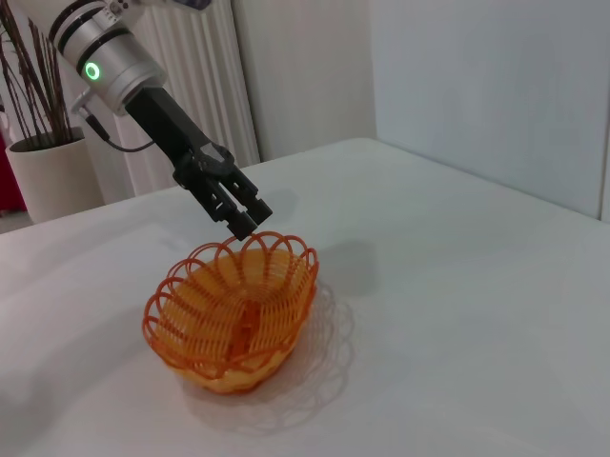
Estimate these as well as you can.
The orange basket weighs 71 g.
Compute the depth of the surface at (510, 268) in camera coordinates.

19.4 inches

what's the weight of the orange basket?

The orange basket weighs 71 g.

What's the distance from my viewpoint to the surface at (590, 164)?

21.5 inches

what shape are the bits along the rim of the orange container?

They're rounded, overlapping loops that form a scalloped edge.

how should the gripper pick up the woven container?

Pinch it gently by the rim, since the thin loops could bend or snap.

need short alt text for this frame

A robot arm with a black gripper reaches over an orange woven basket on a white table.

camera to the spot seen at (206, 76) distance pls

76.4 inches

